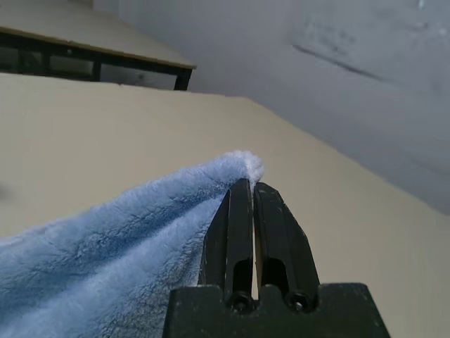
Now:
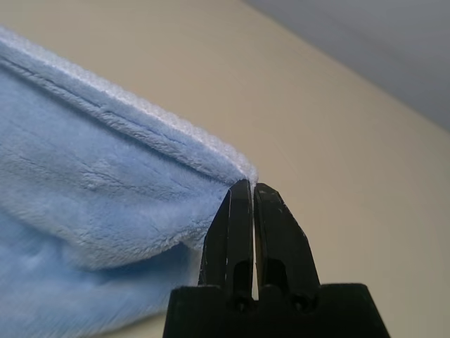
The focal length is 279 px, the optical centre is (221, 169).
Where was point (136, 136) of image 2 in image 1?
hidden
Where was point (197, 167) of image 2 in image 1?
hidden
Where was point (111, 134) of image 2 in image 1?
hidden
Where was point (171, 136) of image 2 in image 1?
hidden
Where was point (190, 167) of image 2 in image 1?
hidden
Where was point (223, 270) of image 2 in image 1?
on the gripper
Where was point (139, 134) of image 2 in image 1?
hidden
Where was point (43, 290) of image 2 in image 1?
out of view
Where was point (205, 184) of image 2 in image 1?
hidden
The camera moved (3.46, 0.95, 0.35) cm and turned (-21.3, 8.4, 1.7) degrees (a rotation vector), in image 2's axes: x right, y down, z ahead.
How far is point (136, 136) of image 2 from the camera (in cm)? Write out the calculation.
Match in image 1: hidden, so can't triangulate
Estimated depth ~ 15.6 cm
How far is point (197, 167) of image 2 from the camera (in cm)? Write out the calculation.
Match in image 1: hidden, so can't triangulate
Estimated depth ~ 14.9 cm
